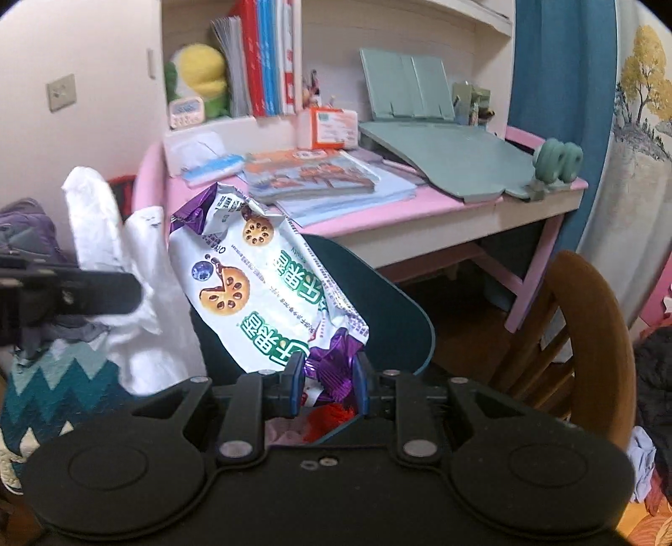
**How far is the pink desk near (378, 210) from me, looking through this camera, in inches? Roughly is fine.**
16 inches

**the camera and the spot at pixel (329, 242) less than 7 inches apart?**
No

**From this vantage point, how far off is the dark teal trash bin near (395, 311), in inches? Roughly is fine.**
12 inches

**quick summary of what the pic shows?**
A black gripper holds a white and purple cookie wrapper by a dark bin, with a cluttered pink desk and a wooden chair behind.

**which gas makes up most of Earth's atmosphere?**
Nitrogen

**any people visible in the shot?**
No, nobody in view.

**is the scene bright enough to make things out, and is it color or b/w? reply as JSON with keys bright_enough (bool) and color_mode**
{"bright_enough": true, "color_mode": "color"}

